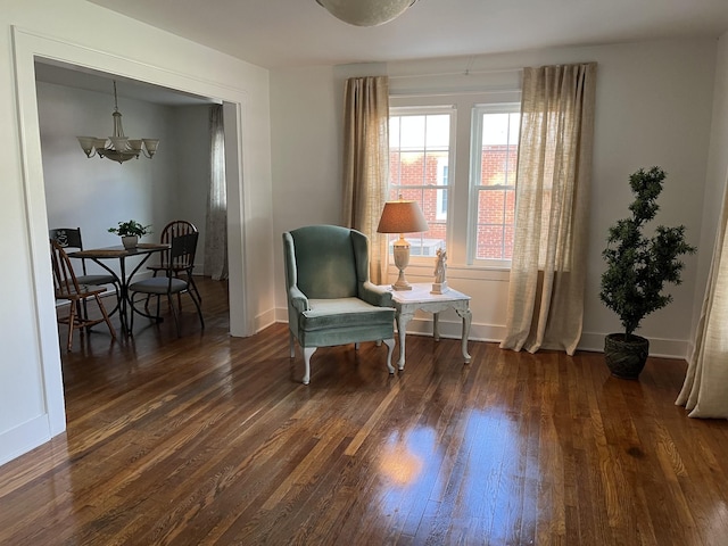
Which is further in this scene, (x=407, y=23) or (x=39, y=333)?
(x=407, y=23)

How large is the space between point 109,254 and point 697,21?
16.7 feet

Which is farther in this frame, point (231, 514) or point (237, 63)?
point (237, 63)

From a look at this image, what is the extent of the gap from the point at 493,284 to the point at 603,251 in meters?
0.98

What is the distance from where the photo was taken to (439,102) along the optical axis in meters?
4.65

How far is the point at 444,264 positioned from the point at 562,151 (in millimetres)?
1322

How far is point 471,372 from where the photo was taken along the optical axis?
401 centimetres

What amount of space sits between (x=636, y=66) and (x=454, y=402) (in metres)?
2.99

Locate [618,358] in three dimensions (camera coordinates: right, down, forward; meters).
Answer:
(1.86, 0.63, 3.84)

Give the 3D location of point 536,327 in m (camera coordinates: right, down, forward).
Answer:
(1.49, 0.47, 4.54)

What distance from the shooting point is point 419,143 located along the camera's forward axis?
484 cm

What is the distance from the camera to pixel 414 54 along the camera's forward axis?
439 cm

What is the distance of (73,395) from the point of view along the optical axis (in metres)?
3.54

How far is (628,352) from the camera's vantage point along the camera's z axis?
3795 millimetres

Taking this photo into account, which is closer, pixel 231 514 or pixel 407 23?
pixel 231 514

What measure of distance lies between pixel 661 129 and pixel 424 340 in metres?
2.61

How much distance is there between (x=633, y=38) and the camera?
3949 millimetres

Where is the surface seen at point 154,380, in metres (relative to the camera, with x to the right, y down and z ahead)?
(-1.53, 0.78, 3.82)

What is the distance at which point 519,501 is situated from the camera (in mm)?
2342

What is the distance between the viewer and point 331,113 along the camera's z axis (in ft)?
16.3

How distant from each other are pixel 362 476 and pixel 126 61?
291 centimetres

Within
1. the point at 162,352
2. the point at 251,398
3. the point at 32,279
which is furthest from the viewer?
the point at 162,352

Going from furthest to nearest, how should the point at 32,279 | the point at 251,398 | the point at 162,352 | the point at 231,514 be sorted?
the point at 162,352 > the point at 251,398 > the point at 32,279 > the point at 231,514
